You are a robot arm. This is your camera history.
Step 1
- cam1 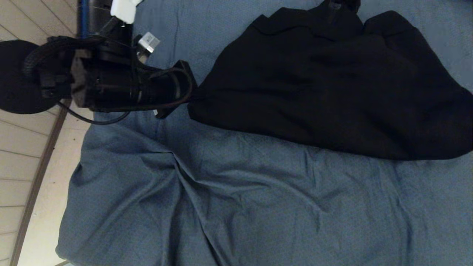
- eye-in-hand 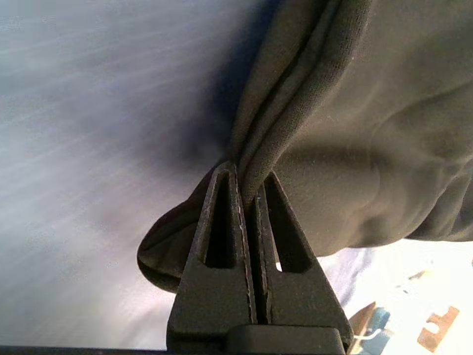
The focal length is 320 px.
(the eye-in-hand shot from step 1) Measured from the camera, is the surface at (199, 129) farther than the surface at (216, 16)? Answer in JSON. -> {"estimate": true}
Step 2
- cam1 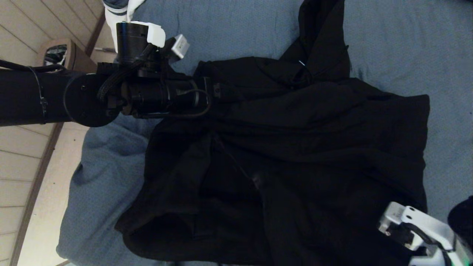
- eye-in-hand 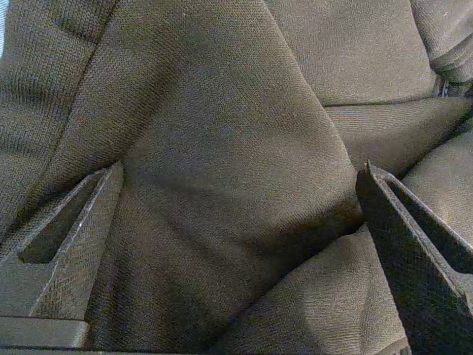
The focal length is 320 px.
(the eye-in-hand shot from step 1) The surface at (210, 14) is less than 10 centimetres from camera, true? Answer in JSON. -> {"estimate": false}
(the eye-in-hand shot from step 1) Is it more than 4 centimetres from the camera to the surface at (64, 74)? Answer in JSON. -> {"estimate": true}
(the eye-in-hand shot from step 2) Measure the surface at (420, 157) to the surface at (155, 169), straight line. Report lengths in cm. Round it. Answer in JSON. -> {"estimate_cm": 18}
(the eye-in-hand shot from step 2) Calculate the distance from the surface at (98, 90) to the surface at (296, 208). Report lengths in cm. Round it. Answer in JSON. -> {"estimate_cm": 9}
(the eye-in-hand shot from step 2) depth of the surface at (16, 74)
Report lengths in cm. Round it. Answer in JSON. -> {"estimate_cm": 9}
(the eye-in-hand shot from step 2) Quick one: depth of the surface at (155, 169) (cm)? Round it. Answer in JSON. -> {"estimate_cm": 12}
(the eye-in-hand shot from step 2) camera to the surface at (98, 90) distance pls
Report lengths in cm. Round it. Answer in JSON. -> {"estimate_cm": 10}
